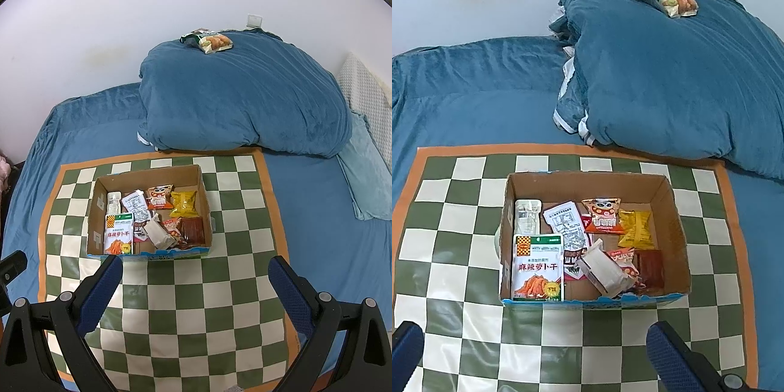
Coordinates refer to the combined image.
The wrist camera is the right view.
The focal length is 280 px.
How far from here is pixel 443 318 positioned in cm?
43.6

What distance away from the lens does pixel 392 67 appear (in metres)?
0.810

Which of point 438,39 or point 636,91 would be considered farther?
point 438,39

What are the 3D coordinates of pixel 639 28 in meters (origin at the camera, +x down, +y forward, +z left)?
(-0.383, 0.540, -0.134)

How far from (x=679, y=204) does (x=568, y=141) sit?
324 mm

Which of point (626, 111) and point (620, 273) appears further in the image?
point (626, 111)

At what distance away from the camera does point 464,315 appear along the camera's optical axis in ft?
1.472

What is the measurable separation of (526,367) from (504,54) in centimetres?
97.3

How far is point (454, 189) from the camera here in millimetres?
590

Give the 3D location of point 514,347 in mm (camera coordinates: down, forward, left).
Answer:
(277, 439, 129)

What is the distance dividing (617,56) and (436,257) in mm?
568

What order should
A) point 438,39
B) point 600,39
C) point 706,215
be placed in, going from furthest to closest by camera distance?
point 438,39 → point 706,215 → point 600,39

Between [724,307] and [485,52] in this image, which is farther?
[485,52]

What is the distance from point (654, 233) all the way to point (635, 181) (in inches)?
4.86

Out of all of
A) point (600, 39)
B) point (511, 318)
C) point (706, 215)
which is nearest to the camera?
point (511, 318)

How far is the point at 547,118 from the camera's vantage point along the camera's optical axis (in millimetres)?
746

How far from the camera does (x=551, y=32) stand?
95.1 centimetres

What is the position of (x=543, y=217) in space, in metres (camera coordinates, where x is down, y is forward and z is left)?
(0.047, 0.576, 0.094)

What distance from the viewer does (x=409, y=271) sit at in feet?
1.515

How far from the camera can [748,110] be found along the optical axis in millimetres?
576

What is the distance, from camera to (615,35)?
53.7cm

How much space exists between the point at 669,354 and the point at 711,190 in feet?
2.272

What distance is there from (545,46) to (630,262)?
838 mm
